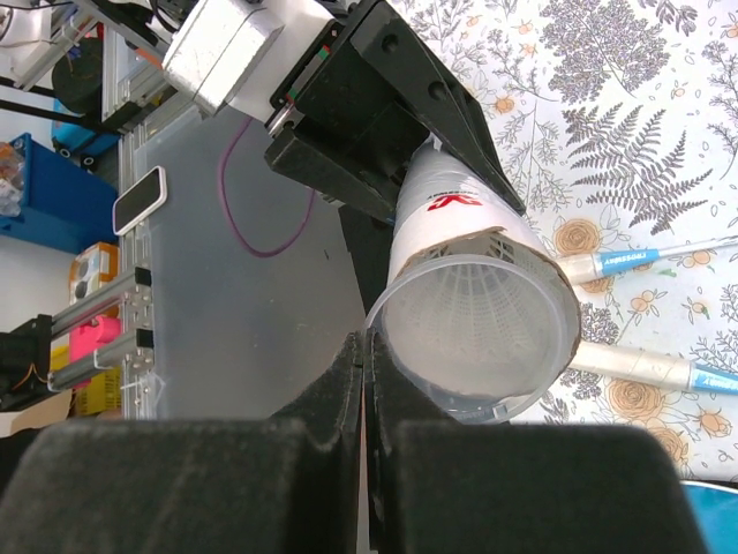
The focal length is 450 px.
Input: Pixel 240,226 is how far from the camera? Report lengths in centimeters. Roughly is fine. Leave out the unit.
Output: 67
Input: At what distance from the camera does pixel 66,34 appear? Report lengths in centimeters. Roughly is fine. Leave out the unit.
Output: 104
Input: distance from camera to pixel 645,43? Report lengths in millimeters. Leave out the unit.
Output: 433
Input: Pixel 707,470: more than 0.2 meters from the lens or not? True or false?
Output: true
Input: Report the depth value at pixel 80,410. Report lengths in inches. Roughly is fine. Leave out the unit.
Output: 66
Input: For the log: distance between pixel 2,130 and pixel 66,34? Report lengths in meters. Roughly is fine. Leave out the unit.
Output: 1.49
